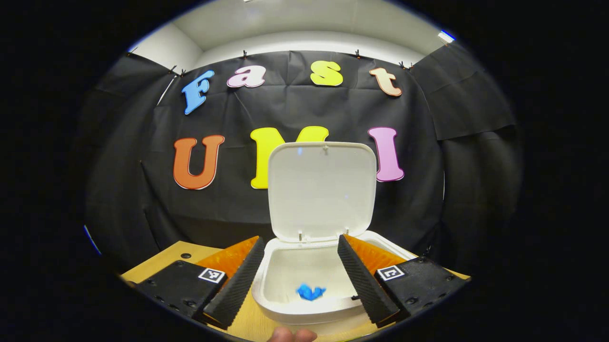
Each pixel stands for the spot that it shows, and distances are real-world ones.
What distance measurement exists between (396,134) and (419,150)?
16.1cm

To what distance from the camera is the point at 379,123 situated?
0.660 meters

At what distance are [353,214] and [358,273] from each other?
184mm

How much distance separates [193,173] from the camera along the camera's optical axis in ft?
1.870

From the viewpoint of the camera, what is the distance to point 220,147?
1.953 feet

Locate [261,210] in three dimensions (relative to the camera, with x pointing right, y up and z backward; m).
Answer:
(-0.168, -0.163, -0.584)

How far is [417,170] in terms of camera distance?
604 mm

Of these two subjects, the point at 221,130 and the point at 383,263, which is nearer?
the point at 383,263

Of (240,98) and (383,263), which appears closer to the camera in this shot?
(383,263)

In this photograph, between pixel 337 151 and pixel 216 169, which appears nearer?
pixel 337 151

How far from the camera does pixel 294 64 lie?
0.632 metres

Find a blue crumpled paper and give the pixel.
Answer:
(311,291)

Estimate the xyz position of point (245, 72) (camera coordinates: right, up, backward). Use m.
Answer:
(-0.323, 0.649, -0.622)

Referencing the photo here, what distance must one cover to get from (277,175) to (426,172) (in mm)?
749

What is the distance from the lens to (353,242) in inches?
4.91

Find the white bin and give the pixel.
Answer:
(280,311)

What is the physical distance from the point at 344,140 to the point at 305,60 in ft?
1.954

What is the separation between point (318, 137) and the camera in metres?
0.650

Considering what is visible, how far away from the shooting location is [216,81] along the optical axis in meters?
0.596
